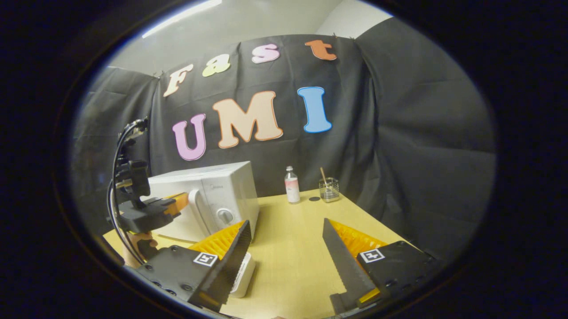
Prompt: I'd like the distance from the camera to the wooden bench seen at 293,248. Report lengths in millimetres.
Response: 318 mm

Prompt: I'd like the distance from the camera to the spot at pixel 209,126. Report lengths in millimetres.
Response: 723 mm

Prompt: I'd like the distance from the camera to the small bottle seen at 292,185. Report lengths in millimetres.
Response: 632 mm

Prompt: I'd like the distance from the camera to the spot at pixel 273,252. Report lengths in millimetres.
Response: 307 mm

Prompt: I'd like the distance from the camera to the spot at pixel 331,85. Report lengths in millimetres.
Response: 695 mm

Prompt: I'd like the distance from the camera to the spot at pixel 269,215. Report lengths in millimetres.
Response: 543 mm

